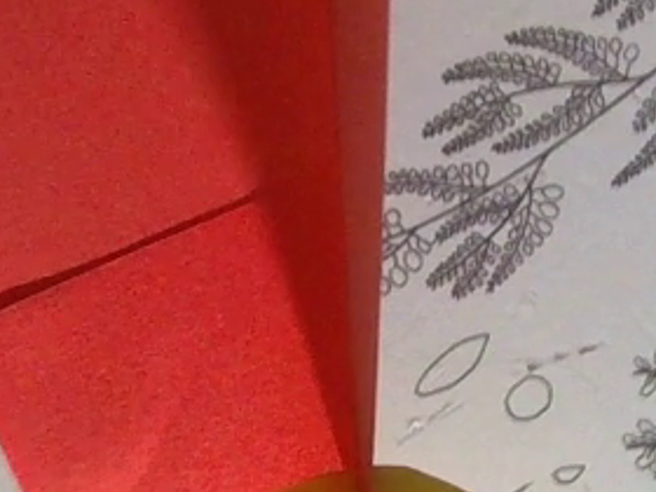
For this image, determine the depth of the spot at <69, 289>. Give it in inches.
Close to 4.2 inches.

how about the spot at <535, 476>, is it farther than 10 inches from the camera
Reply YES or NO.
NO

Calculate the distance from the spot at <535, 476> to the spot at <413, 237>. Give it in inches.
About 1.4 inches apart.

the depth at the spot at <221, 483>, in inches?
Looks like 4.5 inches.

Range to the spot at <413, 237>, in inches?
That's 4.5 inches.

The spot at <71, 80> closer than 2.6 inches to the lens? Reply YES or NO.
NO

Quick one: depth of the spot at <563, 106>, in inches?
4.5 inches, roughly.

